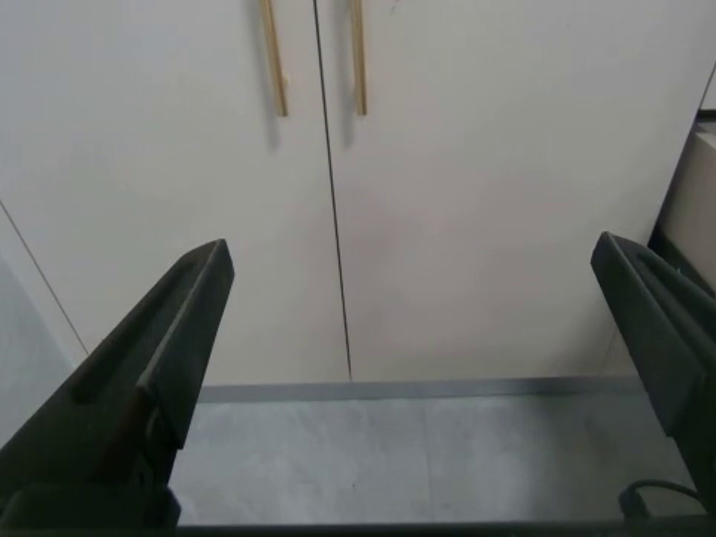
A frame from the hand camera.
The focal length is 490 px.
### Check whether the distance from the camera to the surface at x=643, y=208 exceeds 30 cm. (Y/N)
Y.

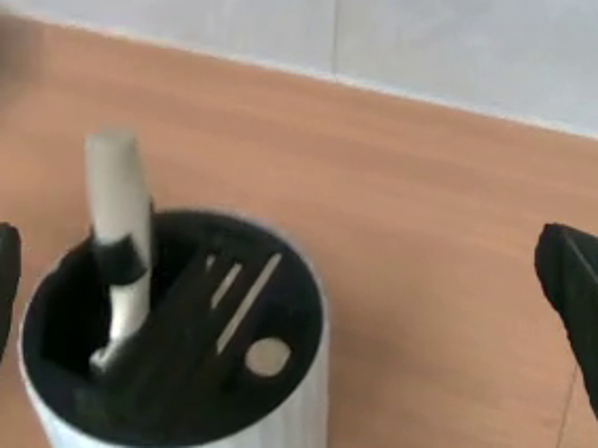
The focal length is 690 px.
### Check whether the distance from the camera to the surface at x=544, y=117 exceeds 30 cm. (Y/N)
Y.

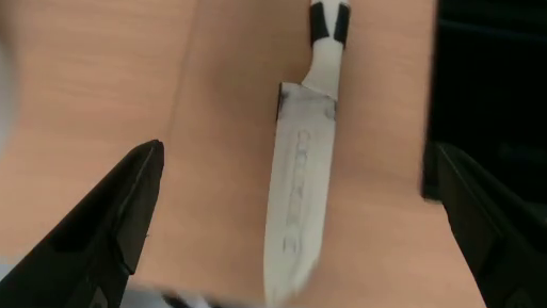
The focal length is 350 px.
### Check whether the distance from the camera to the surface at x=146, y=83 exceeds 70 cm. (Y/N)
N.

